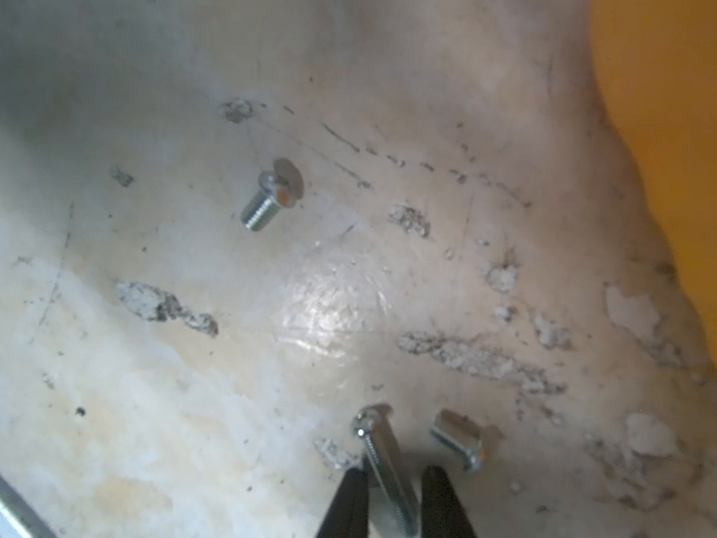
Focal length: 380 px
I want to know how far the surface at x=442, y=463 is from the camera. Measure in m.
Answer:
Approximately 0.092 m.
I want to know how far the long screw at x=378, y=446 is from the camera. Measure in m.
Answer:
Approximately 0.093 m.
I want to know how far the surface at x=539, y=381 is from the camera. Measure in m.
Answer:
Approximately 0.086 m.
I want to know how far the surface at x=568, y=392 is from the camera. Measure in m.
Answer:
Approximately 0.085 m.
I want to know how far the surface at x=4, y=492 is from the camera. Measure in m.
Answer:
Approximately 0.117 m.
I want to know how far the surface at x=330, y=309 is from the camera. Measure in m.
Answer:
Approximately 0.092 m.
